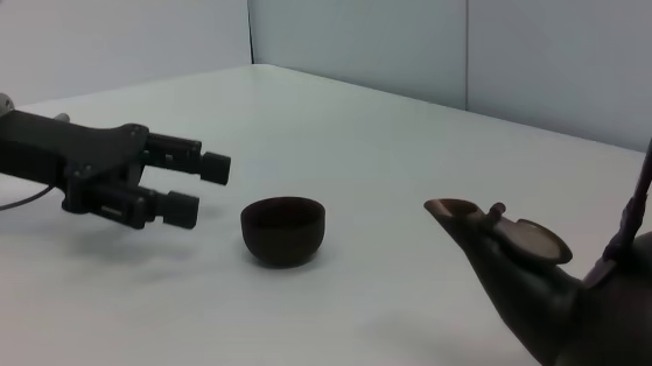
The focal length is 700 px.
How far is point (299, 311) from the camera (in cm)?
37.5
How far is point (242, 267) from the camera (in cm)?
42.6
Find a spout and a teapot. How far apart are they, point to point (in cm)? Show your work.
Spout: pixel (533, 296), depth ≈ 25.6 cm
Teapot: pixel (586, 329), depth ≈ 22.7 cm
Difference in the image plane ≈ 0.7 cm
Depth difference = 25.6 − 22.7 = 2.9 cm
Straight-line distance = √(difference in the image plane² + depth difference²) = √(0.7² + 2.9²) = 3.0 cm
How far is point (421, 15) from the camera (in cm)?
74.2
